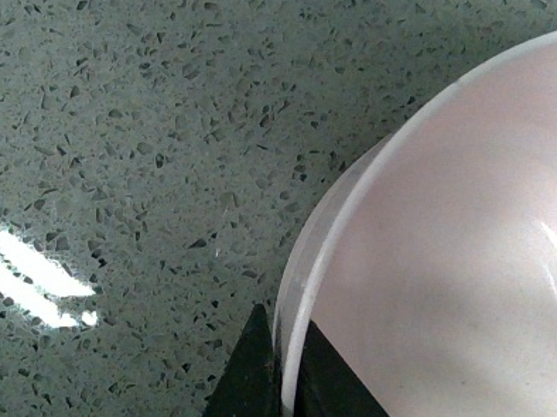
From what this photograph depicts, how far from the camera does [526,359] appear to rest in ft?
0.470

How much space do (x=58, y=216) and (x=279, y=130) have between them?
53 mm

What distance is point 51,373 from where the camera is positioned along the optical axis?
0.121 m

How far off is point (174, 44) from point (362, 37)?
4.4 centimetres

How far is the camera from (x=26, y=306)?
0.393 ft

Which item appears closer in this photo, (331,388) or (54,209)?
(331,388)

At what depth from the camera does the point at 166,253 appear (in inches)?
4.91

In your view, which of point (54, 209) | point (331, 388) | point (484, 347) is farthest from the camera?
point (484, 347)

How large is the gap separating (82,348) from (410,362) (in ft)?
0.249

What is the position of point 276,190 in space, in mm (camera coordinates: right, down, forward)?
(-1, -4, 129)

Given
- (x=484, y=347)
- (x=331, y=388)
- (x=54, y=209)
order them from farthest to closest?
(x=484, y=347) → (x=54, y=209) → (x=331, y=388)

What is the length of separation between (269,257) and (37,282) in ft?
0.171

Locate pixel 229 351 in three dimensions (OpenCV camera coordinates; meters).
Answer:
(-0.011, 0.033, 0.129)

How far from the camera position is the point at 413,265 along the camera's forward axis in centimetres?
13.5

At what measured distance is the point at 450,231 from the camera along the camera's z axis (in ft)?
0.446

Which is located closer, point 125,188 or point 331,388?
point 331,388

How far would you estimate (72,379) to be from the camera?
0.400 feet

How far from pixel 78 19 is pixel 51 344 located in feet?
0.238

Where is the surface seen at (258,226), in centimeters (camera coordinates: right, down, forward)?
(-0.5, 0.4, 12.8)

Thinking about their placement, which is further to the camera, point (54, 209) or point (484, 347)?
point (484, 347)

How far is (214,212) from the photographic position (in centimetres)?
12.6

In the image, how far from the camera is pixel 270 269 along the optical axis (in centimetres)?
13.0

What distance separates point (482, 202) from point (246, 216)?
0.181 feet
